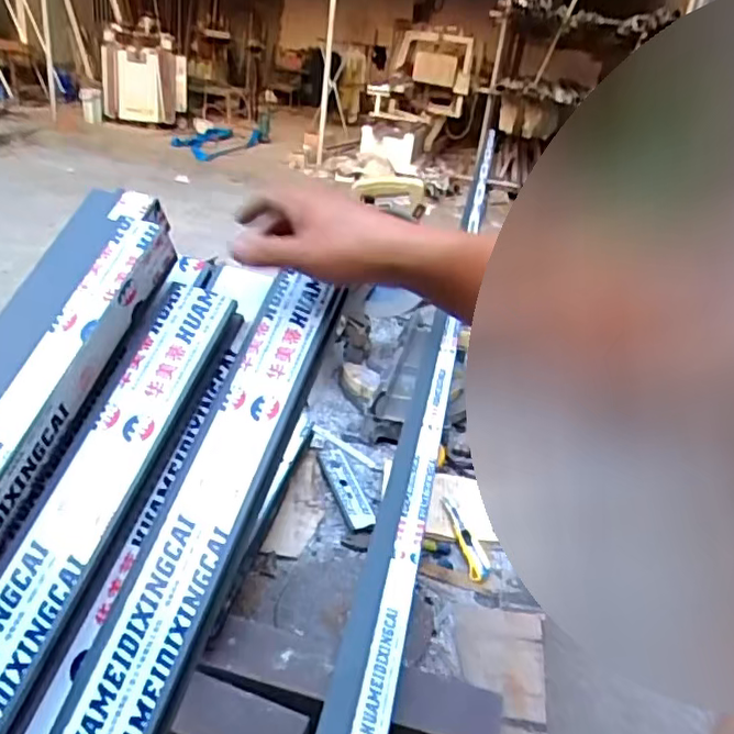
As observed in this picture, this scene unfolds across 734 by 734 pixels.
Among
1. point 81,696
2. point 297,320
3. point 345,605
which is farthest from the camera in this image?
point 345,605

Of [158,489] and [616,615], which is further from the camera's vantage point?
[616,615]

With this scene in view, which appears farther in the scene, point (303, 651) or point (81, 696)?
point (303, 651)

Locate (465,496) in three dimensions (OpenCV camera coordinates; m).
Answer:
(0.189, 0.248, 1.230)

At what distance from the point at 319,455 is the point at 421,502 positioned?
12.78 inches

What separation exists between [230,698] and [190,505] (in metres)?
0.41

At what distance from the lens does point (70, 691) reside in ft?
1.39

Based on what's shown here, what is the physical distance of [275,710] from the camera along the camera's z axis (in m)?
0.76

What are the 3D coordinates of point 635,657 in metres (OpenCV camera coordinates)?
(0.713, 0.771, 1.702)

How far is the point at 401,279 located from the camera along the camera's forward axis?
0.50 meters

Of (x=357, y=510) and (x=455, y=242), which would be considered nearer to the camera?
(x=455, y=242)

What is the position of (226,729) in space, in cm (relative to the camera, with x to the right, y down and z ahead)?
(-15.8, 40.9, 72.5)

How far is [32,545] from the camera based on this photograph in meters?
0.44

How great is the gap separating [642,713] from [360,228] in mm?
1646

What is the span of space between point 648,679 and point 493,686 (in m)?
1.03

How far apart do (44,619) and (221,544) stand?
4.73 inches

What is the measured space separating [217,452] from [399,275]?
197mm

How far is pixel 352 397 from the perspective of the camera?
149.1cm

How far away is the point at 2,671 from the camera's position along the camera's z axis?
0.40 m

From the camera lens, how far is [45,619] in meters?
0.42

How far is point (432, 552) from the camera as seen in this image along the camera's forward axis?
110.8 cm

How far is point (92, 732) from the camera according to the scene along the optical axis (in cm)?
40.8

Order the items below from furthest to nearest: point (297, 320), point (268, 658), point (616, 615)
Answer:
point (616, 615)
point (268, 658)
point (297, 320)
